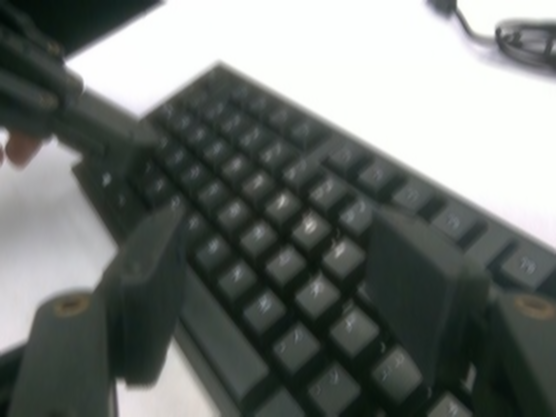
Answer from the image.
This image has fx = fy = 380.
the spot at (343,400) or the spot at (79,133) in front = spot at (343,400)
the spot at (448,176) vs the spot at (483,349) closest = spot at (483,349)
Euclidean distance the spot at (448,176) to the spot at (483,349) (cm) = 14
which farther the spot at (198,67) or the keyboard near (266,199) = spot at (198,67)
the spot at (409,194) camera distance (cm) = 17
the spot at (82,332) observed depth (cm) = 6
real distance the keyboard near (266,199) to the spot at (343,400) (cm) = 9
